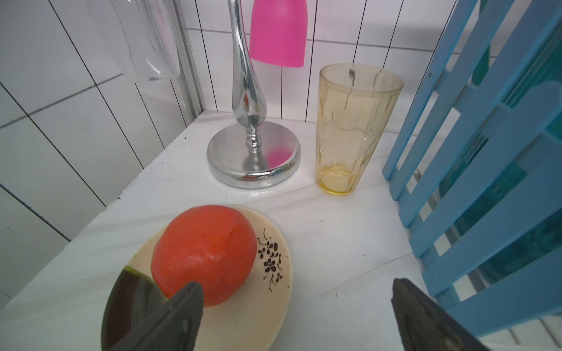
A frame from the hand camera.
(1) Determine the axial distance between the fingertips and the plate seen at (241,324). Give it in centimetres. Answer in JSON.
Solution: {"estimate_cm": 2.9}
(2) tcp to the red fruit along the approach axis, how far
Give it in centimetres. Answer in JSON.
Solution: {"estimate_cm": 4.0}
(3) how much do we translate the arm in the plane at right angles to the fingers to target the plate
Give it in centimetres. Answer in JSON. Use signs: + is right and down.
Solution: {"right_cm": -3.9, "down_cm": 8.5}
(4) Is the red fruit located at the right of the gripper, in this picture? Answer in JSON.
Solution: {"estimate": false}
